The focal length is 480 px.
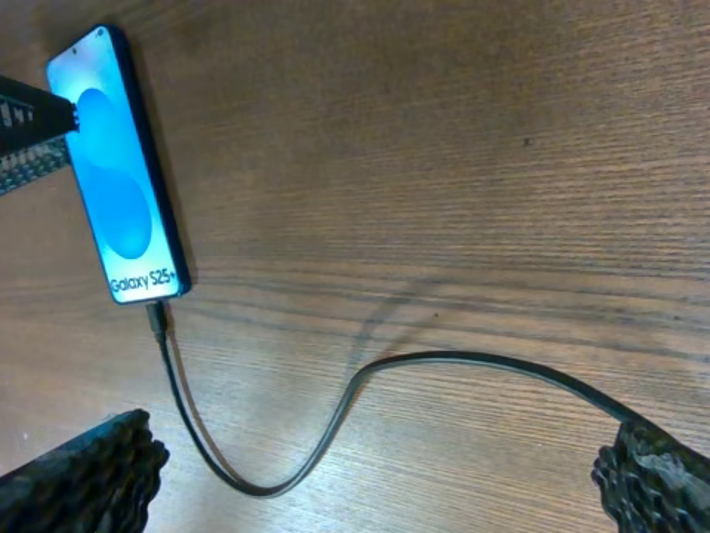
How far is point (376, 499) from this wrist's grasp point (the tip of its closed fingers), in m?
0.180

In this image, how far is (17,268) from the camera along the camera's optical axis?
1.377 feet

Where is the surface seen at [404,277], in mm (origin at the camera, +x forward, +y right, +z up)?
(216, 23, -5)

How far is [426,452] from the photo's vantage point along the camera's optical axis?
0.750 feet

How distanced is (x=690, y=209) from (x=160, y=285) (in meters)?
0.274

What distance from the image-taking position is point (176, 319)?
1.028ft

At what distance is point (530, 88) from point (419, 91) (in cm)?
4.5

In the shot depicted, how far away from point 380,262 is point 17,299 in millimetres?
370

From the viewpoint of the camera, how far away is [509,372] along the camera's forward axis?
0.647 feet

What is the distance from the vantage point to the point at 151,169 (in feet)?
0.936

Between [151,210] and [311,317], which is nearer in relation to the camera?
[311,317]

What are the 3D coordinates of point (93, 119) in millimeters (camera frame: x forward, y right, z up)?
(300, -158, 90)

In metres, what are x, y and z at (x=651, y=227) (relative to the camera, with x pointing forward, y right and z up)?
(0.158, 0.102, 0.014)

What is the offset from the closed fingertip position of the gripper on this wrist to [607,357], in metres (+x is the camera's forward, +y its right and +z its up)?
(0.080, 0.089, 0.000)

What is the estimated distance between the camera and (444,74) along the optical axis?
18.7 cm

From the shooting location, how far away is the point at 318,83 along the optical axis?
22.0 centimetres

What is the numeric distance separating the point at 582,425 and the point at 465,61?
0.493 feet

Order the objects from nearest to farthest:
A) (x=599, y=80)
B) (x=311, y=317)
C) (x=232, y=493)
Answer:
1. (x=599, y=80)
2. (x=311, y=317)
3. (x=232, y=493)

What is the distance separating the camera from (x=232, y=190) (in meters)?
0.263

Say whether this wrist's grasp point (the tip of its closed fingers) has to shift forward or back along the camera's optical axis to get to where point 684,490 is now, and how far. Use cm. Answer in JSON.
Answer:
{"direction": "back", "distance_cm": 2.6}

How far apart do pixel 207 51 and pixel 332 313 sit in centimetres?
15.1

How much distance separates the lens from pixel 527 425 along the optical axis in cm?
19.8

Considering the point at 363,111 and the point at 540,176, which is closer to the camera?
the point at 540,176

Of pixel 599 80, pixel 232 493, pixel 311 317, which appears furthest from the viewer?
pixel 232 493

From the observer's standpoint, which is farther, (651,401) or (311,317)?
(311,317)

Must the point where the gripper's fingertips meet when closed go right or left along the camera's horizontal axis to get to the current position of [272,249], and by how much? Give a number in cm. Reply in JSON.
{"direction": "left", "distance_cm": 4.9}

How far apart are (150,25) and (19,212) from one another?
216 millimetres
